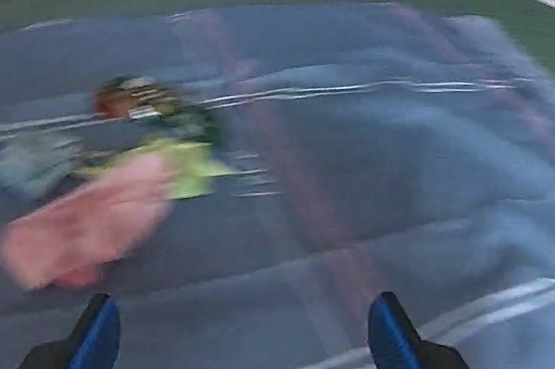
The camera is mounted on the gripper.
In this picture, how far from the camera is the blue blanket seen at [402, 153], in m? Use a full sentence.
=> The distance between the lens and the blue blanket seen at [402, 153] is 0.436 m.
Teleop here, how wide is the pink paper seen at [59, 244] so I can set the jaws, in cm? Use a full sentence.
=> For the pink paper seen at [59, 244], the width is 5.2 cm.
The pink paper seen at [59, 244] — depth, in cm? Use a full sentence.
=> The distance between the lens and the pink paper seen at [59, 244] is 30.0 cm.
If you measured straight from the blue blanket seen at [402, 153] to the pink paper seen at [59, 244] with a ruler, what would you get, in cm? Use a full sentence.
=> The segment joining the blue blanket seen at [402, 153] and the pink paper seen at [59, 244] has a length of 31.1 cm.
